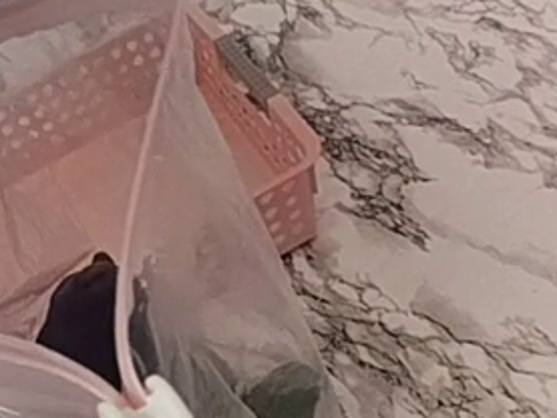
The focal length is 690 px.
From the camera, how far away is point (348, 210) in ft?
1.590

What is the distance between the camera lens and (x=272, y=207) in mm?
420

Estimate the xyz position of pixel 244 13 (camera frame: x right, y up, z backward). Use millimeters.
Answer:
(-29, 184, -640)

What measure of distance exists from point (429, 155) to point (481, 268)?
0.100 meters

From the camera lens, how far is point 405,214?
1.556 ft

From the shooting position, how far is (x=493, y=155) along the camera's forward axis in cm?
49.0

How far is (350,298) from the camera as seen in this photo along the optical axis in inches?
17.46

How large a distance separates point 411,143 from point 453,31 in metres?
0.132

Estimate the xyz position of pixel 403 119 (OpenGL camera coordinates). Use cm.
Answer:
(9.6, 6.6, -52.5)

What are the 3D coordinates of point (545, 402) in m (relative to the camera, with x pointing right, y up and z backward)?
(0.159, -0.112, -0.379)

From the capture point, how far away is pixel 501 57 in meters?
0.545

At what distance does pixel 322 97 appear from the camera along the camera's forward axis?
21.80 inches

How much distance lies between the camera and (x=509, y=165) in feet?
1.580

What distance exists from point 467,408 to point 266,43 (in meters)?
0.363

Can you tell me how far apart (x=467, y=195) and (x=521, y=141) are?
0.064m

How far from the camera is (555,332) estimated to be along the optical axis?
1.323 feet
